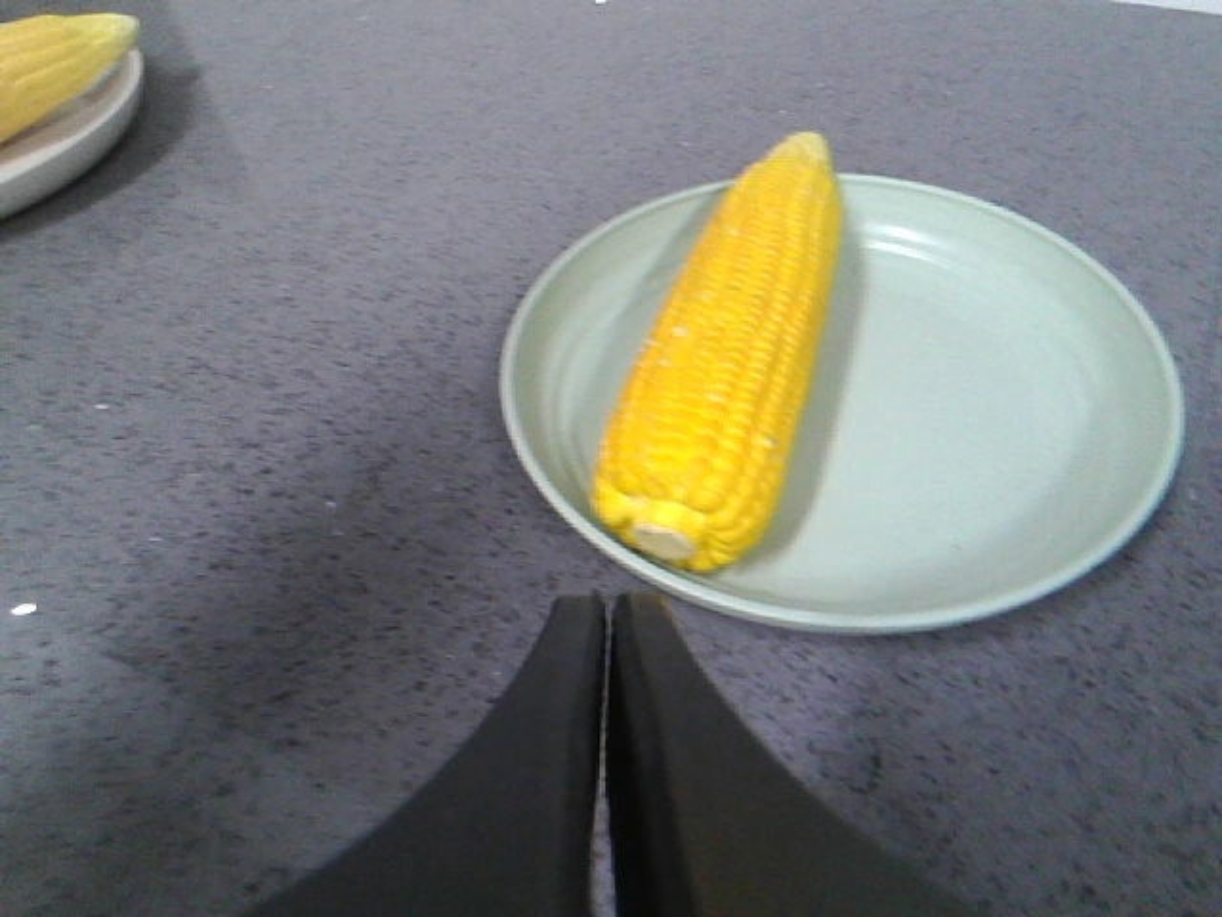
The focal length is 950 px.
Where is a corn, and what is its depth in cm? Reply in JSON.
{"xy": [690, 476], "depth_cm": 24.4}
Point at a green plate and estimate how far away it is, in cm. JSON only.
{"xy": [990, 438], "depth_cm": 29.2}
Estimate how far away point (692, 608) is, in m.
0.256
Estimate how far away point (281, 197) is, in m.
0.399
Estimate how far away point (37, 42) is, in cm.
40.9
